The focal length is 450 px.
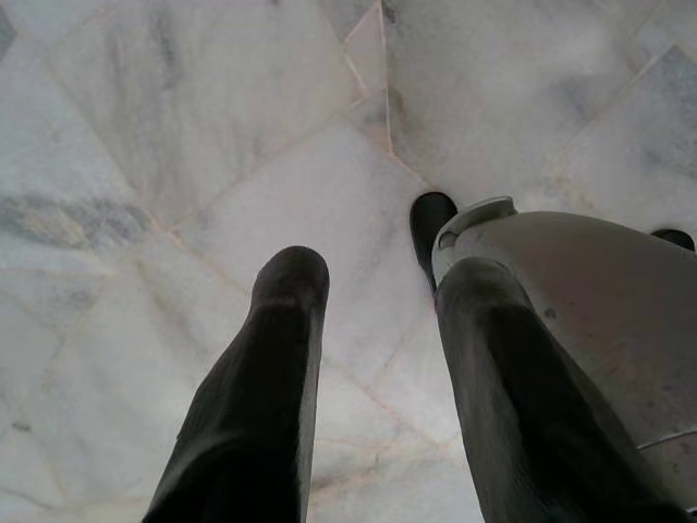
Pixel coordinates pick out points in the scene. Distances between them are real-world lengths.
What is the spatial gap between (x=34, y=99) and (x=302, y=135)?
0.40 metres

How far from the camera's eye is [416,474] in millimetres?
673

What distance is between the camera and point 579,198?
599 millimetres

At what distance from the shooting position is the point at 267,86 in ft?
2.01

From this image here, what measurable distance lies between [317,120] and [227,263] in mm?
243

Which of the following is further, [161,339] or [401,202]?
[161,339]

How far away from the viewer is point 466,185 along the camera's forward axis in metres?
0.61

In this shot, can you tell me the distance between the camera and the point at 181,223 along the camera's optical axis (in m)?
0.65

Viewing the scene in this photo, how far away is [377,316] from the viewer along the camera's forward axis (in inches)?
25.39

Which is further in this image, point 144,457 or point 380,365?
point 144,457

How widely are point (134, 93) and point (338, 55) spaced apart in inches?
11.70

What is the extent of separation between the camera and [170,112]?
0.63 meters

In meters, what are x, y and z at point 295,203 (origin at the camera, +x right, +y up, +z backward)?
(-0.079, 0.085, -0.632)

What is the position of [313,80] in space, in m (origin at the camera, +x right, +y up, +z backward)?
(-0.052, 0.250, -0.606)

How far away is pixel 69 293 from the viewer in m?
0.69

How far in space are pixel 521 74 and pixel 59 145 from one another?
2.186 feet

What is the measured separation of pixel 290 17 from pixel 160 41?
187 mm

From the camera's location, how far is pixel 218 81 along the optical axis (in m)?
0.62

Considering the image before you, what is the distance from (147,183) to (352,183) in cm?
30.1

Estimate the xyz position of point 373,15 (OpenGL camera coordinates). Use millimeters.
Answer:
(29, 330, -590)

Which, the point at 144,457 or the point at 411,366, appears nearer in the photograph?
the point at 411,366
